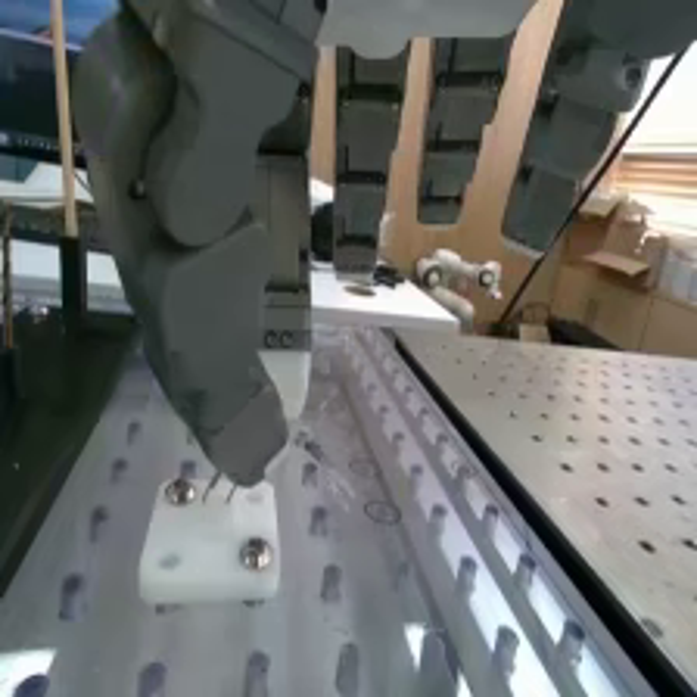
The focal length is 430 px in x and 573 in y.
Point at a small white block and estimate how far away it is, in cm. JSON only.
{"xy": [191, 552], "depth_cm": 12.6}
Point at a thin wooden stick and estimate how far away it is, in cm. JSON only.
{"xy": [66, 166], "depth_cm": 22.9}
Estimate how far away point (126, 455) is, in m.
0.169
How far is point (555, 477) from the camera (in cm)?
21.4
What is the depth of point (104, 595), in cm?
11.8
